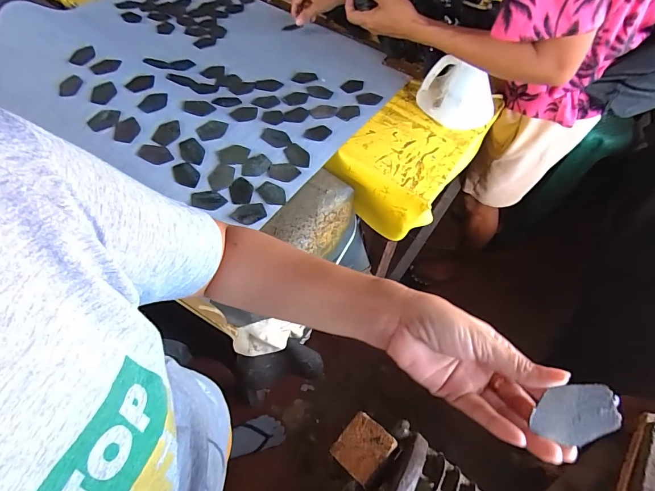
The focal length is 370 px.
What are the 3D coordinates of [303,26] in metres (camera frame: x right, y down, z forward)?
(-0.058, -0.534, 0.893)

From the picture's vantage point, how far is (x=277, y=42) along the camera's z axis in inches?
33.64

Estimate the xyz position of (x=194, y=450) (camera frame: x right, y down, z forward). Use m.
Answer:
(-0.121, 0.188, 0.334)

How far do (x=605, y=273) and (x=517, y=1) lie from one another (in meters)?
0.866

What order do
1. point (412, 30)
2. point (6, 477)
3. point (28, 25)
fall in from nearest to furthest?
point (6, 477) → point (412, 30) → point (28, 25)

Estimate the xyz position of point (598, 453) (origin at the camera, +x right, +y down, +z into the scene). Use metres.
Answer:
(0.521, 0.400, 0.701)

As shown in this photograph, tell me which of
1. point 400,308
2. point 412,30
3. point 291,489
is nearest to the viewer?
point 400,308

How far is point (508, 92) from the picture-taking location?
0.790 metres

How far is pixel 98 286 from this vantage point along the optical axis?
0.671ft

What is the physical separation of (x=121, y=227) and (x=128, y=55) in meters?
0.701

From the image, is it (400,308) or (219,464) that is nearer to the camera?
(400,308)

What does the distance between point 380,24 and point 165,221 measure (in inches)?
22.36

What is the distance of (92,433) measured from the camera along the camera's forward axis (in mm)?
205

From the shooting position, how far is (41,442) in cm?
18.4

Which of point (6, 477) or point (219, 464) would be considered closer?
point (6, 477)

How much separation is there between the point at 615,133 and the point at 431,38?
1023 mm

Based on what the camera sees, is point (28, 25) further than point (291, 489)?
No

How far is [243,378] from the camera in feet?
2.421

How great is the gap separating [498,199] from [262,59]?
0.712 m

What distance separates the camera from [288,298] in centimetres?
33.6

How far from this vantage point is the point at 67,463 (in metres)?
0.195

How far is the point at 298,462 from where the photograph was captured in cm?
113.3

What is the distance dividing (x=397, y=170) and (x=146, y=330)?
1.704ft
